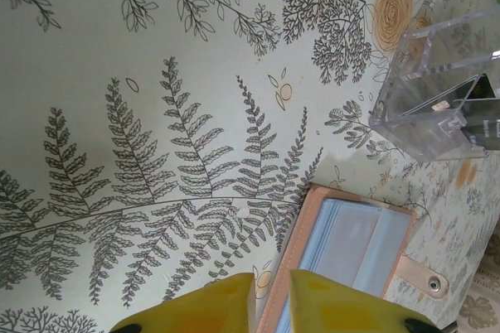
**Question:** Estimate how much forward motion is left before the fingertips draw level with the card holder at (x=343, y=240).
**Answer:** About 88 mm, forward only.

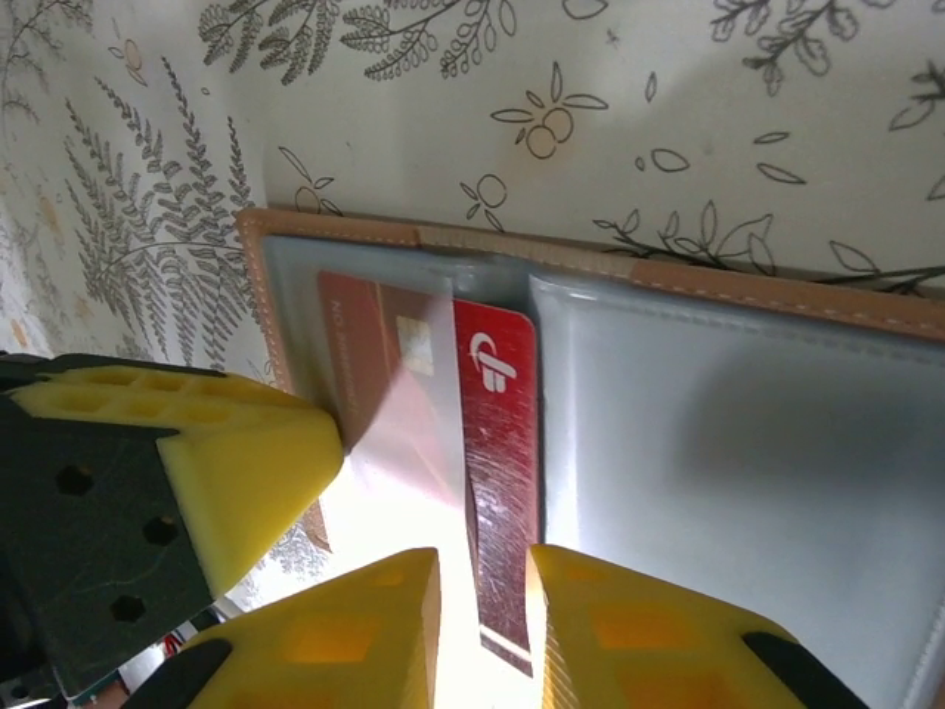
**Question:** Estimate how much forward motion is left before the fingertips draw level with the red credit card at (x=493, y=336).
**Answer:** About 22 mm, forward only.

